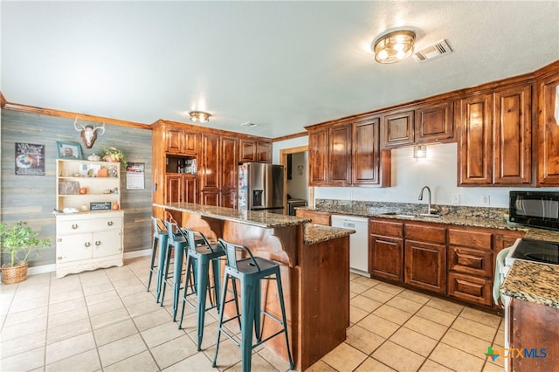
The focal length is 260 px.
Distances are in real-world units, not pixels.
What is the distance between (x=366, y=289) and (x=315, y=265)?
1667mm

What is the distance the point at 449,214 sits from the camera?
10.7 ft

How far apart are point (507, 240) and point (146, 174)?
16.8ft

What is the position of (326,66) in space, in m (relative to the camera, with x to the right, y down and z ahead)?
(0.42, -1.06, 2.28)

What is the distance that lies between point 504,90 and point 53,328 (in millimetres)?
4861

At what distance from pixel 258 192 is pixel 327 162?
1602 mm

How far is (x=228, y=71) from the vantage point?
238 cm

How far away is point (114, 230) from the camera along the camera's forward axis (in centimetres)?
399

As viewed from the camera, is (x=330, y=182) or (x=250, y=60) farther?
(x=330, y=182)

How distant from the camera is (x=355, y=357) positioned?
6.35ft

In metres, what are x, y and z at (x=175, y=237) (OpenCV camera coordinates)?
(-1.09, 0.54, 2.68)

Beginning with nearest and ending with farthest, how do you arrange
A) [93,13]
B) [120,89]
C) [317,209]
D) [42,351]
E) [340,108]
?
[93,13]
[42,351]
[120,89]
[340,108]
[317,209]

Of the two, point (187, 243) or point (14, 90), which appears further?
point (14, 90)

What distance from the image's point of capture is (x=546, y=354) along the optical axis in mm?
889

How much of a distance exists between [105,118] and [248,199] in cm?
275

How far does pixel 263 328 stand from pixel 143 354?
3.05 feet

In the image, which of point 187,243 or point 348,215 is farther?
point 348,215

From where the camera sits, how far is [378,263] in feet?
11.0

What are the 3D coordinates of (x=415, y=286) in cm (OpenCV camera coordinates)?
(162, 121, 306)

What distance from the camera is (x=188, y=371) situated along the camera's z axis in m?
1.78

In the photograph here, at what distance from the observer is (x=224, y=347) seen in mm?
2041

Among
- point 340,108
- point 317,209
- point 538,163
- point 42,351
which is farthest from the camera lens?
point 317,209

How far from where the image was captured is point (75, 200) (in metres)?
4.01
